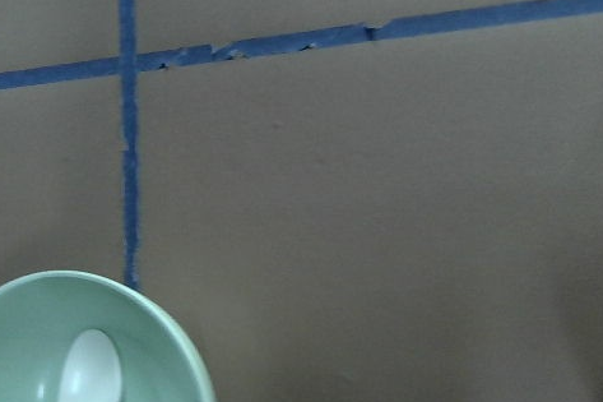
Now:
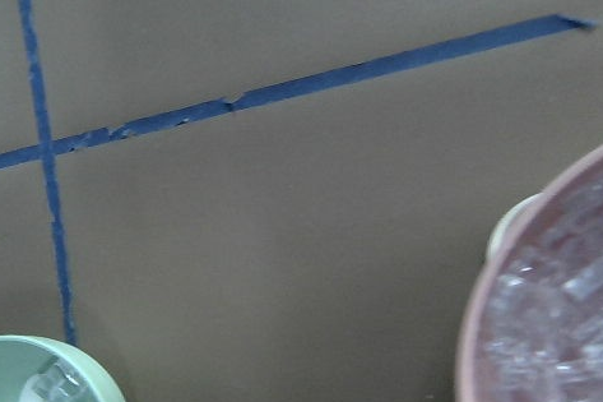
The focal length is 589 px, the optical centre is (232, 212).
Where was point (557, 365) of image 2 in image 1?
out of view
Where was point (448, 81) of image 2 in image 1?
out of view
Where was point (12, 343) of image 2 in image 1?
[72, 283]
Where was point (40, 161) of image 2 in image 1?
[118, 77]
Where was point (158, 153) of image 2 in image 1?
[272, 82]
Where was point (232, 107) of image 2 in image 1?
[374, 36]
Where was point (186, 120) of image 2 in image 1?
[313, 45]
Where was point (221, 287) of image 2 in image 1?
[334, 251]
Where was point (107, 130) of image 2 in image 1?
[209, 48]
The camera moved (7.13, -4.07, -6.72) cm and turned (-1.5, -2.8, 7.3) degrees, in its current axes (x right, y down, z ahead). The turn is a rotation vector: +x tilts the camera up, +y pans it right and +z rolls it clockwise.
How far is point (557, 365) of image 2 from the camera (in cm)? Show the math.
Same point in image 1: out of view, so can't triangulate
Estimated depth ≈ 25.5 cm
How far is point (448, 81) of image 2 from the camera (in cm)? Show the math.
Same point in image 1: out of view, so can't triangulate
Estimated depth ≈ 31.6 cm
